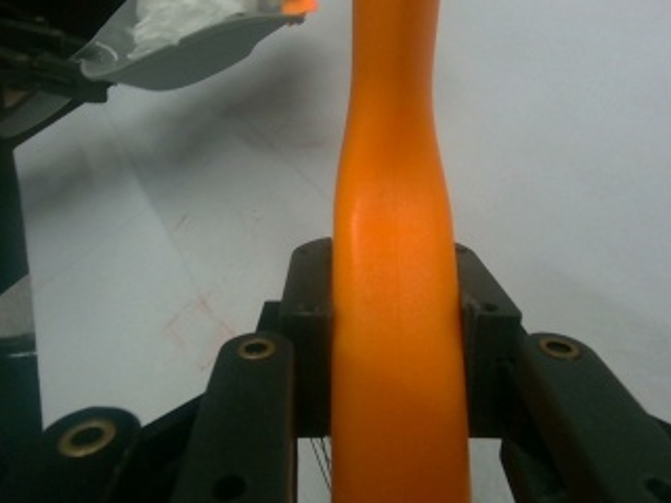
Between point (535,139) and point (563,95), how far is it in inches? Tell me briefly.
~1.4 inches

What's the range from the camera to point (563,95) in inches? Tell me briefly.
Roughly 9.8 inches from the viewpoint.

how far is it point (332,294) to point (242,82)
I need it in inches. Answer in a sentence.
That's roughly 13.8 inches.

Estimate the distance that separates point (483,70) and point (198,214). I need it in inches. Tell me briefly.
approx 8.1 inches

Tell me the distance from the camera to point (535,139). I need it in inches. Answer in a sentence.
That's 9.4 inches.

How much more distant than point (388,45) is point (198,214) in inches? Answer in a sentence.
The gap is 8.3 inches.

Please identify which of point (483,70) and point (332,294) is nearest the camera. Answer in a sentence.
It's point (332,294).

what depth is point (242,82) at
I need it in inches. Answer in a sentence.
It's about 15.4 inches away.

